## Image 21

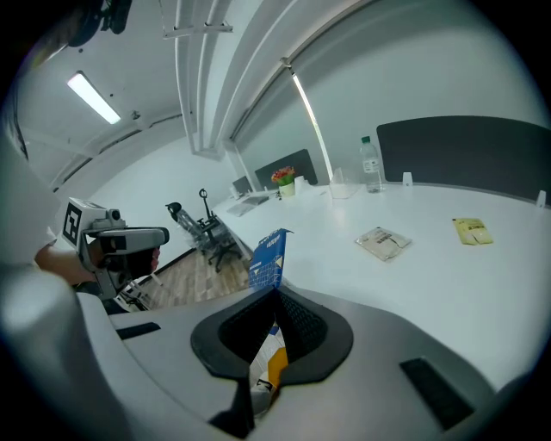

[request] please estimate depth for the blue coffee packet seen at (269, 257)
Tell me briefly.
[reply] I'd say 14.6 centimetres.
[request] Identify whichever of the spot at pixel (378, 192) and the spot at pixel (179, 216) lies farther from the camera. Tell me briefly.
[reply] The spot at pixel (179, 216) is further.
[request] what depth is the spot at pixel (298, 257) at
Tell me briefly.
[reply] It's roughly 32.6 centimetres from the lens.
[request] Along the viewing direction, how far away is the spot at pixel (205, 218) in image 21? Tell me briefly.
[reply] I'd say 288.7 centimetres.
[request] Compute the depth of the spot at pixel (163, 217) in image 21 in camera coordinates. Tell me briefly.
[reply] Looks like 239.9 centimetres.
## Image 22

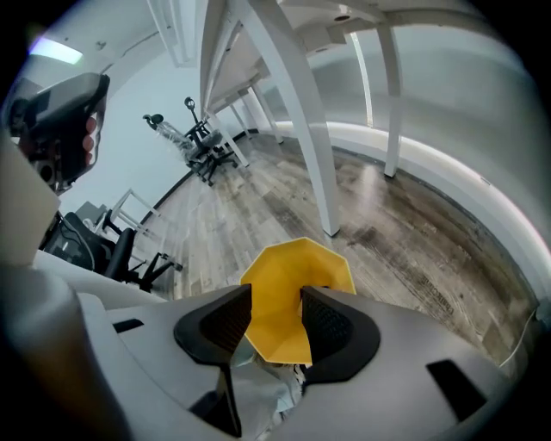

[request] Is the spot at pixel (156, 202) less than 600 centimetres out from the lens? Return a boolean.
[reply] True
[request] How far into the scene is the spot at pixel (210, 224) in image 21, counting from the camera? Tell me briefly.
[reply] About 162.3 centimetres.
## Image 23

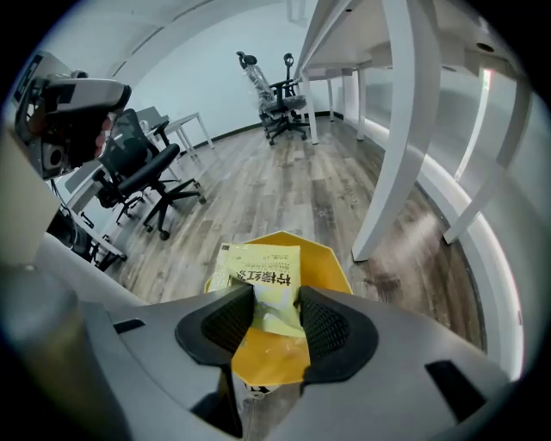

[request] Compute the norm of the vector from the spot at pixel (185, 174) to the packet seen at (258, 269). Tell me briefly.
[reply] 218.1 centimetres
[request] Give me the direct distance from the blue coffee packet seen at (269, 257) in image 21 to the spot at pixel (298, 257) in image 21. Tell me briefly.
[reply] About 19.7 centimetres, straight-line.
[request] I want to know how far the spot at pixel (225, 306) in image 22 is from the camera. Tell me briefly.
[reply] Roughly 6.3 centimetres from the viewpoint.
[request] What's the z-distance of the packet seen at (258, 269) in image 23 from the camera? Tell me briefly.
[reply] The depth is 11.8 centimetres.
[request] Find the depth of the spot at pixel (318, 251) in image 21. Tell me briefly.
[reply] Somewhere near 31.5 centimetres.
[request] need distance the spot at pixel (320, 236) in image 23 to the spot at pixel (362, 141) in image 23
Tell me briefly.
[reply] The distance is about 124.3 centimetres.
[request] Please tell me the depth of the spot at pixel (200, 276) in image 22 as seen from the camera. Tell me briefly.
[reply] The depth is 71.3 centimetres.
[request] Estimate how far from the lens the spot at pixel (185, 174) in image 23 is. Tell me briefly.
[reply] Approximately 165.4 centimetres.
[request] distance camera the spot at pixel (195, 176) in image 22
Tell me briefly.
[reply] About 232.1 centimetres.
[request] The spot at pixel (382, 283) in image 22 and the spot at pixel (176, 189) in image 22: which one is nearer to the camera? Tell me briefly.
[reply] It's the spot at pixel (382, 283) in image 22.
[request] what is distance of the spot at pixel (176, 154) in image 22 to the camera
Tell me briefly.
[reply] Somewhere near 120.6 centimetres.
